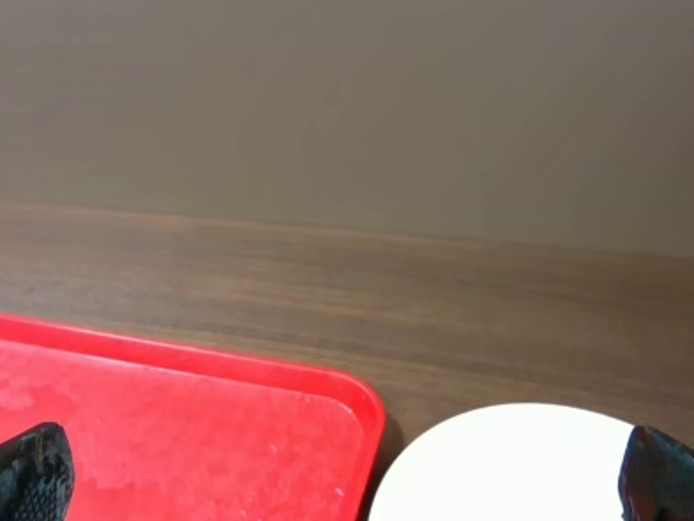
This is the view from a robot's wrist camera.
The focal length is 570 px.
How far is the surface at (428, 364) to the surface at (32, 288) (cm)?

37.6 cm

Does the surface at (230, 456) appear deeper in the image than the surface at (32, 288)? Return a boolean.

false

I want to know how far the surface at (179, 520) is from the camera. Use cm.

30.5 cm

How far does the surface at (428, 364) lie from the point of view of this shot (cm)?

42.5 cm

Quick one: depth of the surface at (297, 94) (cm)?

59.5 cm

